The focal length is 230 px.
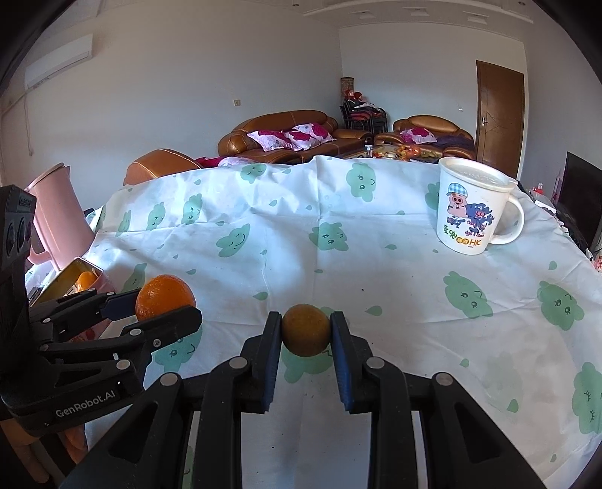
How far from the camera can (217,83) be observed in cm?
201.4

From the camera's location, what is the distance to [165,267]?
0.257 metres

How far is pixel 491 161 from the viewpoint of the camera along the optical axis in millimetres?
2622

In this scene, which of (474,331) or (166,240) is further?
(166,240)

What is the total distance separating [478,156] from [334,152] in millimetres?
2580

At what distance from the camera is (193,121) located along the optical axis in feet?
6.688

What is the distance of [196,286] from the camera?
8.84 inches

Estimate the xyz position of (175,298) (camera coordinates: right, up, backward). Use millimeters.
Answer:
(-82, -25, -130)

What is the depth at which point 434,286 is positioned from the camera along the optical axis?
195 millimetres

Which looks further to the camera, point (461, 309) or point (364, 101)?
point (364, 101)

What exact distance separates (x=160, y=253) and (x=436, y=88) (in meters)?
4.362

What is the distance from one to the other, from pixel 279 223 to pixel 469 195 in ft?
0.757

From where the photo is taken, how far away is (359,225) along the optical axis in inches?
11.45

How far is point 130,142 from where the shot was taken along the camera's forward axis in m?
1.601

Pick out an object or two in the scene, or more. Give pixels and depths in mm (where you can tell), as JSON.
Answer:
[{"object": "tin", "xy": [61, 280]}, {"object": "orange", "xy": [166, 297], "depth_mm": 126}, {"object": "pink kettle", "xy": [57, 210]}, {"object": "small brownish-yellow fruit", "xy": [305, 330], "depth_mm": 105}]

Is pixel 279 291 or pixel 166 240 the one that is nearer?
pixel 279 291

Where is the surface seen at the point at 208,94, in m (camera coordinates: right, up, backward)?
(-1.111, 1.914, -2.011)

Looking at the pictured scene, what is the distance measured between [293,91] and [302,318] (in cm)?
377.0
